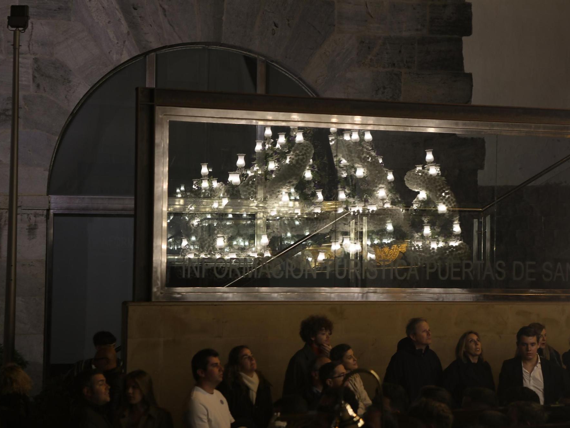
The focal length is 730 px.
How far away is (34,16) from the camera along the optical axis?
31.9ft

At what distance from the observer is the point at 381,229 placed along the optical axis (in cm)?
680

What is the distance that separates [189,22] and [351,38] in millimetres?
2409

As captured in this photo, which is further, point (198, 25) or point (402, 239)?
point (198, 25)

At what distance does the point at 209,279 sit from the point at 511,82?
7.68 m

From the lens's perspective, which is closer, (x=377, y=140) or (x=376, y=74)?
(x=377, y=140)

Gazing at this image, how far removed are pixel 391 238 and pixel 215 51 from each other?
5.15 meters

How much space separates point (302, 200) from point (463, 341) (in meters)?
1.87

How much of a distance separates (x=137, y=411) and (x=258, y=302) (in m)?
1.89

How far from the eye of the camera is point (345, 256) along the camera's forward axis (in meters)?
6.71

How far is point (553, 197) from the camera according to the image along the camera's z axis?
712 cm

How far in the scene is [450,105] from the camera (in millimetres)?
6901

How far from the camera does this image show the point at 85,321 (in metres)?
10.2

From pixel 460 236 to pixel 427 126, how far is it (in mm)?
1083

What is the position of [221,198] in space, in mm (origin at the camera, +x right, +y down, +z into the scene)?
(-560, -133, 6469)

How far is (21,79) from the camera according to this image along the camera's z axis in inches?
382

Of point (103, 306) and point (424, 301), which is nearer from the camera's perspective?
point (424, 301)

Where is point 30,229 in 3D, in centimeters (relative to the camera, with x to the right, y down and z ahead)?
(-334, 20, 964)

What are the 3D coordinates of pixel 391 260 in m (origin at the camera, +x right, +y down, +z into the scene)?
(0.99, 0.43, 6.79)

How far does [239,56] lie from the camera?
428 inches

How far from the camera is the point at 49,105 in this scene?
32.2 feet
